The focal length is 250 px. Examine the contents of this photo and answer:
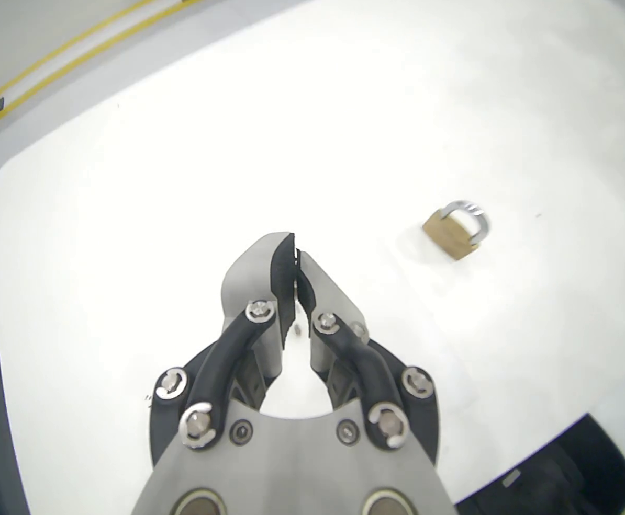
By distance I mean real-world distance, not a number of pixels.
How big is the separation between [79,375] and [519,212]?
45.7 cm

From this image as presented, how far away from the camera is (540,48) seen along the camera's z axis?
301mm

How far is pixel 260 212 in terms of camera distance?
0.259m

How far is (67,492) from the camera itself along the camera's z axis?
191mm

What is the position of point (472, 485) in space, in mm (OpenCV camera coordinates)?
(124, 175, 181)

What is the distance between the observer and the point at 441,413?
0.196m

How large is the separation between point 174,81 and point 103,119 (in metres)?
0.112

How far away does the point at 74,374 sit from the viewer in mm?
223

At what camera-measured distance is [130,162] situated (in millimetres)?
295

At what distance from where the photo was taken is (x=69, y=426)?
208 mm

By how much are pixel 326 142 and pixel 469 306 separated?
0.219 m

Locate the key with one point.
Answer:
[298, 330]

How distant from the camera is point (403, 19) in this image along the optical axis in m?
0.331

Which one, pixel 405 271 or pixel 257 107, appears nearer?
pixel 405 271

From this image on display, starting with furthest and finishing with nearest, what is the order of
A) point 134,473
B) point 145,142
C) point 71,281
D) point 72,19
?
point 72,19
point 145,142
point 71,281
point 134,473

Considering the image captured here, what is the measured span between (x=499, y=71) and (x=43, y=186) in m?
0.604

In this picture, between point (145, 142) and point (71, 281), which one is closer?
point (71, 281)

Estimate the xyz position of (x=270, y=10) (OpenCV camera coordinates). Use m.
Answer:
(-0.222, -1.324, 1.252)
